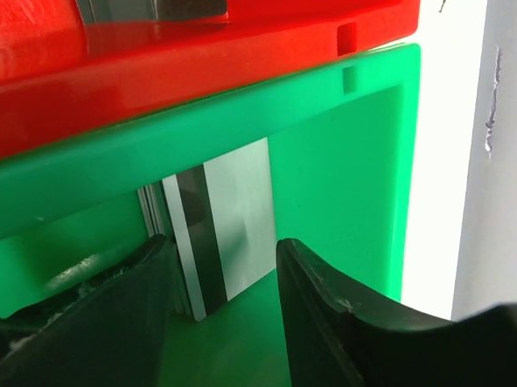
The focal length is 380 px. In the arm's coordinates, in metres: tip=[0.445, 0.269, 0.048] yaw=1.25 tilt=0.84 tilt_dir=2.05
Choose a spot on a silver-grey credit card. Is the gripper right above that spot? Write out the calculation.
Silver-grey credit card: at (240, 225)
Spot straight below the gripper: (204, 231)
Error right in the picture: about 0.019 m
Error up in the picture: about -0.001 m
Picture right, in the arm's axes = (cos(yaw), sin(yaw)) = (cos(1.25), sin(1.25)) = (0.315, 0.949)
Picture up, in the arm's axes = (-sin(yaw), cos(yaw)) = (-0.949, 0.315)
Move = error right * picture right + error up * picture up = 0.019 * (0.315, 0.949) + (-0.001) * (-0.949, 0.315) = (0.007, 0.018) m
Target = tip + move = (0.445, 0.269) + (0.007, 0.018) = (0.452, 0.287) m
Distance to move = sqrt(0.007^2 + 0.018^2) = 0.019 m
Lined up (within 0.02 m)? 0.019 < 0.02, so yes
